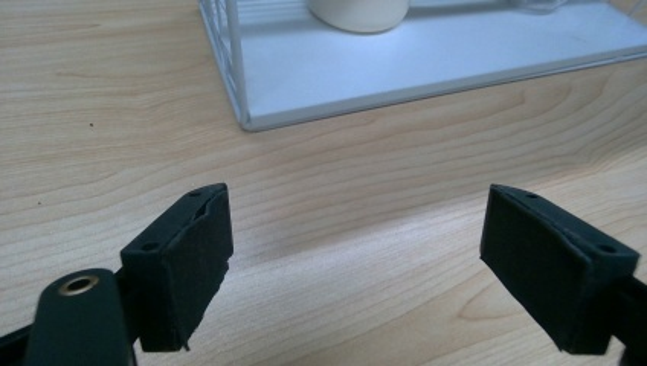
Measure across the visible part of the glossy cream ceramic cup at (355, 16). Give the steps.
Physical size ≈ 6.8 cm
Edge pixels: (316, 16), (403, 16)
Size in the image = 403 − 316 = 87 px
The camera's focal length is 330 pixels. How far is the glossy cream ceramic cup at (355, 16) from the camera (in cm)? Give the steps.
Distance = focal length × physical size ÷ size in the image = 330 × 6.8 ÷ 87 = 25.8 cm
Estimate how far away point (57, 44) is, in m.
0.236
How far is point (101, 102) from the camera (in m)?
0.208
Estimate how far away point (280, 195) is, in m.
0.182
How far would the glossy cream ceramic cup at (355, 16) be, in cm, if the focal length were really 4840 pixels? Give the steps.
Distance = focal length × physical size ÷ size in the image = 4840 × 6.8 ÷ 87 = 378.3 cm
